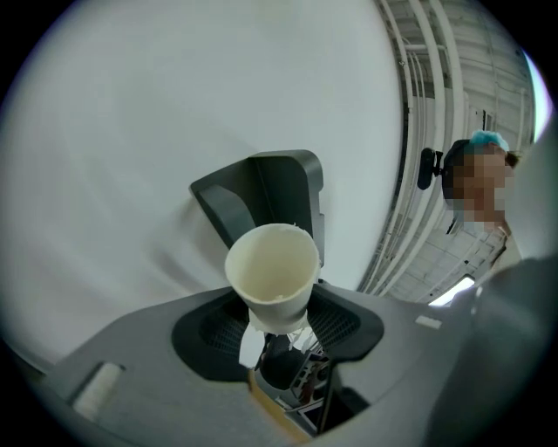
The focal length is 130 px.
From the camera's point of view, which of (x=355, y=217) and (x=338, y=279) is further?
(x=338, y=279)

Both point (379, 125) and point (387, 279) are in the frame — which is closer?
point (379, 125)

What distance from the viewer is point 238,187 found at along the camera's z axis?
15.8 centimetres

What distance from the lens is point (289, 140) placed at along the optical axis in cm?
19.3

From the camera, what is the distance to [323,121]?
0.731 ft

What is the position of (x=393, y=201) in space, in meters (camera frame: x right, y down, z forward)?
(1.528, -0.293, 1.432)

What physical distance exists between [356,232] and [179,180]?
2.367 ft

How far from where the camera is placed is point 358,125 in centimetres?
31.0

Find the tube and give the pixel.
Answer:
(272, 275)

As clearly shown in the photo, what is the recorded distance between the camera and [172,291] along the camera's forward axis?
154 mm

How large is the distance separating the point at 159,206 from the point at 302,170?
0.155 m

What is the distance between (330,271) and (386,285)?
2606mm

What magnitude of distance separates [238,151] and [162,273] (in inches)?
7.66

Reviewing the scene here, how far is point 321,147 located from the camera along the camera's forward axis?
0.245 meters

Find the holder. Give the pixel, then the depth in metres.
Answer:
(261, 205), 0.184 metres

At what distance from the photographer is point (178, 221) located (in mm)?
136

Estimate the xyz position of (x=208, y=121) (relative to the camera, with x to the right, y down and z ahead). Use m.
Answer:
(-0.080, -0.115, 0.117)

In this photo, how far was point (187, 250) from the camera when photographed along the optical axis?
15.4cm
